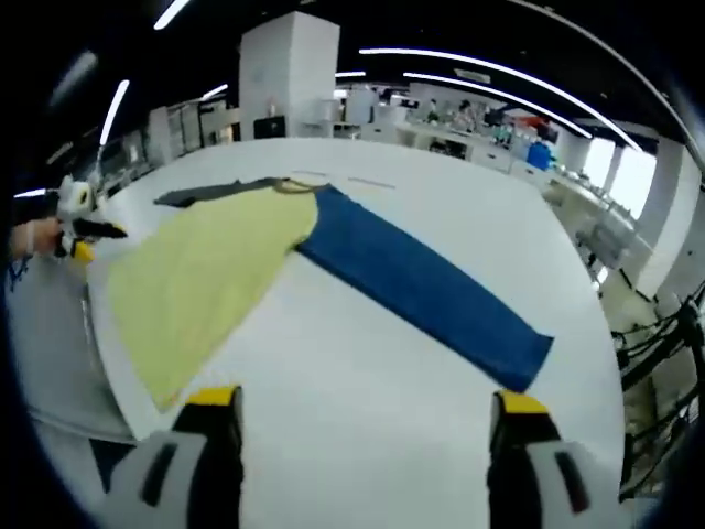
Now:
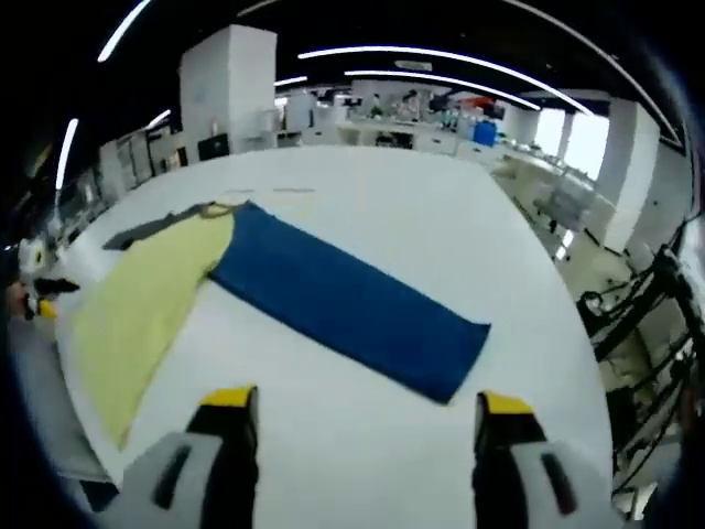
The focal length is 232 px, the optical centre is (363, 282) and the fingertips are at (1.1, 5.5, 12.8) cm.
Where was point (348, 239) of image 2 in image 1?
[433, 239]
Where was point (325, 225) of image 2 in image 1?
[404, 219]
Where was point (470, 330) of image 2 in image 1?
[536, 339]
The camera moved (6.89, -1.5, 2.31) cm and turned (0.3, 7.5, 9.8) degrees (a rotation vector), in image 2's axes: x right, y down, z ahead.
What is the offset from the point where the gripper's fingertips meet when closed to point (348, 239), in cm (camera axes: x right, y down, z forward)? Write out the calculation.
Match in image 1: (433, 239)
Lens distortion: too large to triangulate
Depth by eye ≈ 30.7 cm
Right of the camera = (x - centre x) · depth / focal length = (348 - 363) · 30.7 / 232 = -2.0 cm
Down from the camera = (y - centre y) · depth / focal length = (239 - 282) · 30.7 / 232 = -5.7 cm
Offset = (right, down, depth) - fingertips = (-2.0, -5.7, 30.7) - (1.1, 5.5, 12.8) = (-3.1, -11.2, 17.9) cm
Is that point where the fingertips would close? no
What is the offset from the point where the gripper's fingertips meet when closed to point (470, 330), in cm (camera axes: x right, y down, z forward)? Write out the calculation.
Match in image 1: (536, 339)
Lens distortion: too large to triangulate
Depth by eye ≈ 19.6 cm
Right of the camera ≈ 10.0 cm
Down from the camera ≈ 4.4 cm
Offset = (right, down, depth) - fingertips = (10.0, 4.4, 19.6) - (1.1, 5.5, 12.8) = (8.9, -1.1, 6.8) cm
Is that point where the fingertips would close? no
